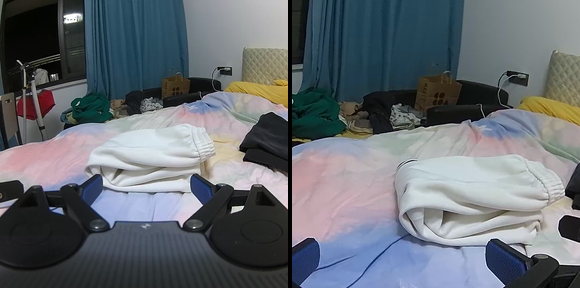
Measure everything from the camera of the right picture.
**Question:** how far the folded white sweatshirt at (474, 198) from the spot at pixel (386, 286)
Reply in plain English.
**Answer:** Just about 0.20 meters.

**Question:** What is the distance between the camera and the folded white sweatshirt at (474, 198)? Reply in plain English.
**Answer:** It's roughly 0.42 meters from the lens.

**Question:** Which sits further from the lens, the spot at pixel (430, 239) or the spot at pixel (386, 286)? Reply in plain English.
**Answer:** The spot at pixel (430, 239), it's more distant.

